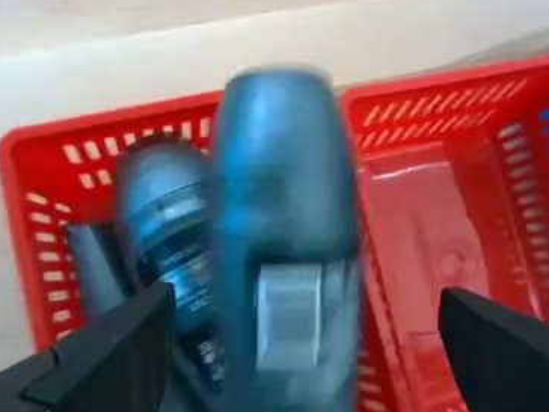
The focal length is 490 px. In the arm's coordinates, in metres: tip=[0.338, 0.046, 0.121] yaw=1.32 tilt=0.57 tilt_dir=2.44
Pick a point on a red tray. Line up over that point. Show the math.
Red tray: pixel (477, 228)
Where the gripper would land: (222, 303)
Offset right in the image ≈ 0.131 m
Offset up in the image ≈ 0.037 m
Image right, in the arm's axes = (cos(yaw), sin(yaw)) = (cos(1.32), sin(1.32)) = (0.248, 0.969)
Image up, in the arm's axes = (-sin(yaw), cos(yaw)) = (-0.969, 0.248)
Move = offset right · image right + offset up · image up = 0.131 · (0.248, 0.969) + 0.037 · (-0.969, 0.248) = (-0.003, 0.136) m
Target = tip + move = (0.338, 0.046) + (-0.003, 0.136) = (0.335, 0.182) m
Length of the move = √((-0.003)² + 0.136²) = 0.136 m
Lined up already (within 0.02 m)? 0.136 ≥ 0.02, so no
